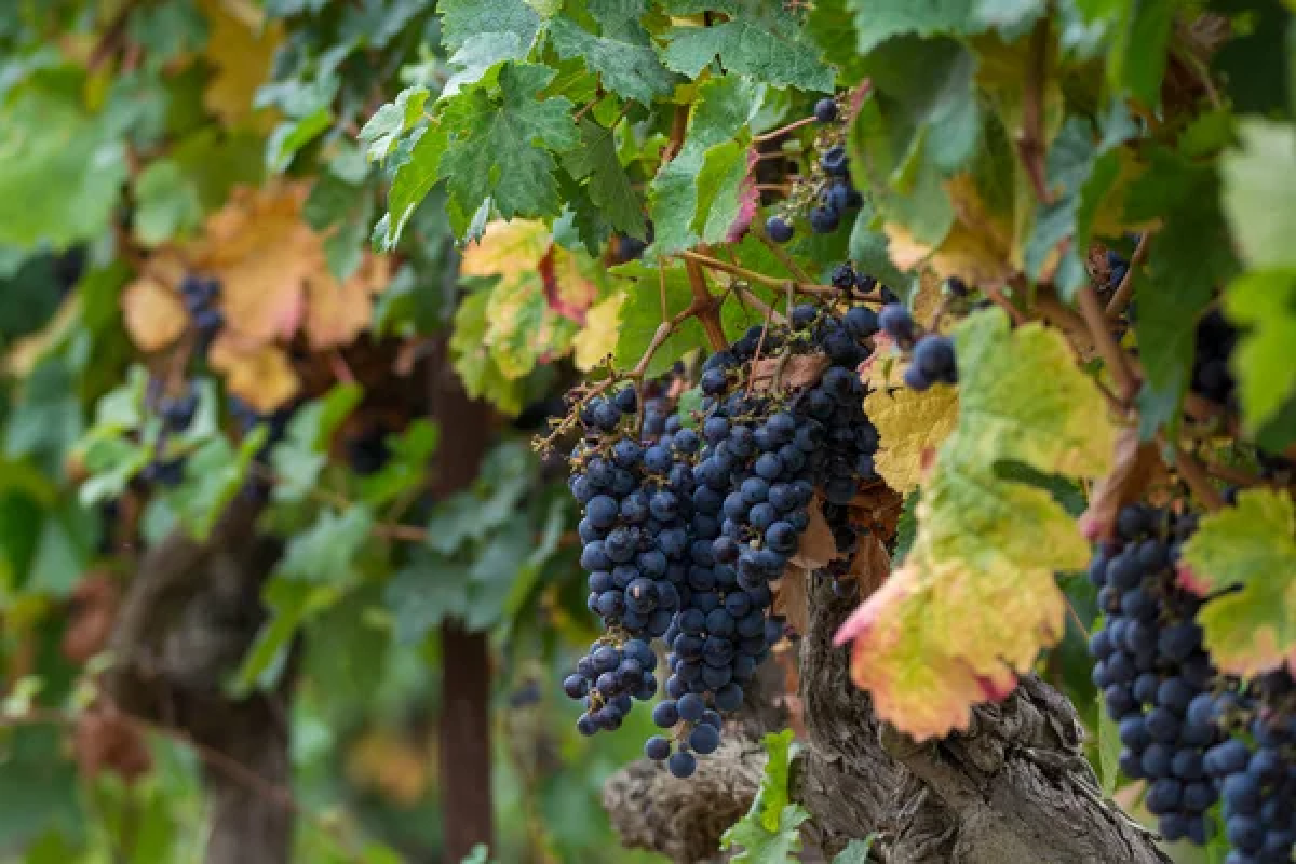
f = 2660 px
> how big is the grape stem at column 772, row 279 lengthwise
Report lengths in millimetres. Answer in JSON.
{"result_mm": 83}
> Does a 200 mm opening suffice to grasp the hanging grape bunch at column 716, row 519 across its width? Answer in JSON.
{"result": true}
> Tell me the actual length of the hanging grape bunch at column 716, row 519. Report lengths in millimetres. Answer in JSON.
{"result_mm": 197}
